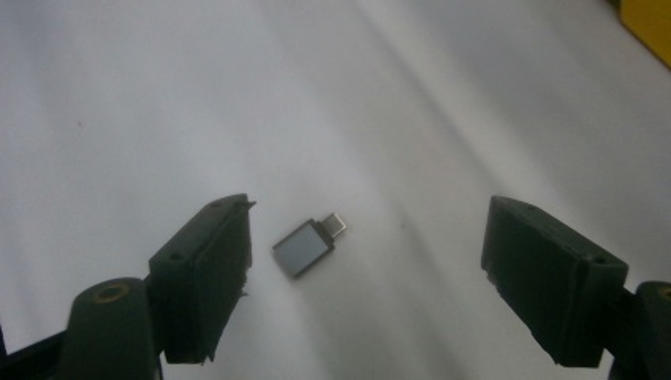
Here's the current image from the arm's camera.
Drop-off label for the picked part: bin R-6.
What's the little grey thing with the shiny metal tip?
A USB adapter

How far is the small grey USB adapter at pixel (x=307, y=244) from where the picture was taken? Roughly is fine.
13 centimetres

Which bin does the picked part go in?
R-6

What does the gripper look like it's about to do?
Pick up a small item

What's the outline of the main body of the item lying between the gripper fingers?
Rectangular

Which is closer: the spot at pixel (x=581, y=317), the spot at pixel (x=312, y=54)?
the spot at pixel (x=581, y=317)

